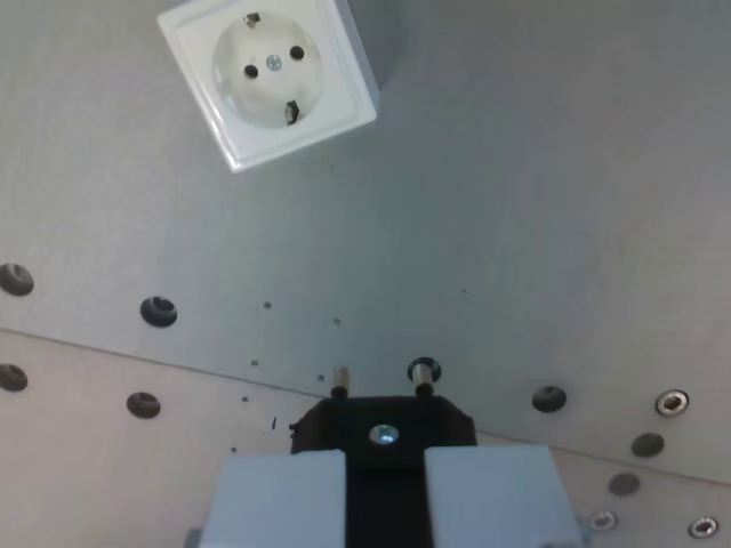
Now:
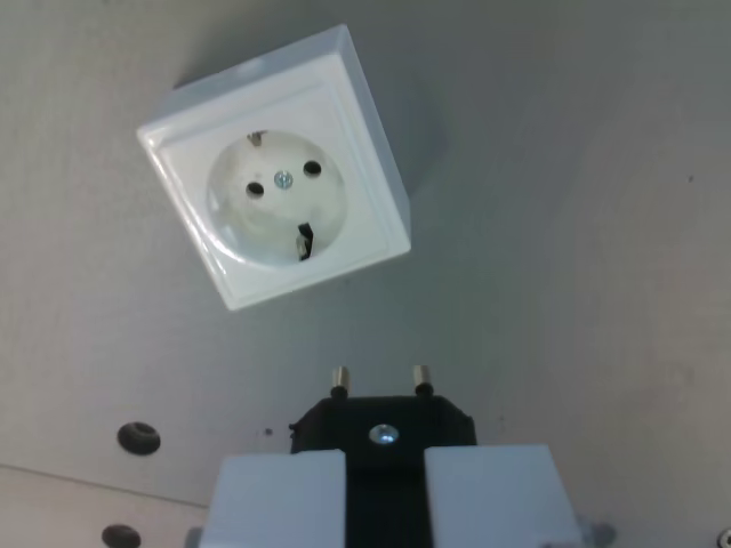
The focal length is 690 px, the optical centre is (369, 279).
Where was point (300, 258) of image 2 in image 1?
[288, 123]
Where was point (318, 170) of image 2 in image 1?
[301, 55]
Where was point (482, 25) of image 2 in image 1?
out of view
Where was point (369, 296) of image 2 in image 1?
[349, 181]
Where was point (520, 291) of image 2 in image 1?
[475, 175]
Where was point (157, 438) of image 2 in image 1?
[174, 311]
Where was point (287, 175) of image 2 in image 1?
[276, 59]
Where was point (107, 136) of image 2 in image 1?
[131, 40]
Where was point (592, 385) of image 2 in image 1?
[539, 260]
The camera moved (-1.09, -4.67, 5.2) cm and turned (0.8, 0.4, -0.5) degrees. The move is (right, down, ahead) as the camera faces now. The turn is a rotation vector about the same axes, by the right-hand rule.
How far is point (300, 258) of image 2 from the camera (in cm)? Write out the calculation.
In image 1: (288, 123)
Lens distortion: small
Without the rotation = (288, 123) rotated by (-0.8, -0.4, 0.5) degrees = (285, 132)
Shift in y = 132 - 258 = -126 px
Pixels from centre = 132 - 279 = -147 px
Depth = (focal length · move down - pixels from centre · move ahead) / shift = (690 · (-4.67) - (-147) · 5.2) / (-126) = (-3222.3 - (-764.4)) / (-126) = -2457.9 / (-126) = 19.5 cm
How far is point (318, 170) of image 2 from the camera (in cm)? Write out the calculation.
In image 1: (301, 55)
Lens distortion: small
Without the rotation = (301, 55) rotated by (-0.8, -0.4, 0.5) degrees = (298, 65)
Shift in y = 65 - 170 = -105 px
Pixels from centre = 65 - 279 = -214 px
Depth = (focal length · move down - pixels from centre · move ahead) / shift = (690 · (-4.67) - (-214) · 5.2) / (-105) = (-3222.3 - (-1112.8)) / (-105) = -2109.5 / (-105) = 20.1 cm
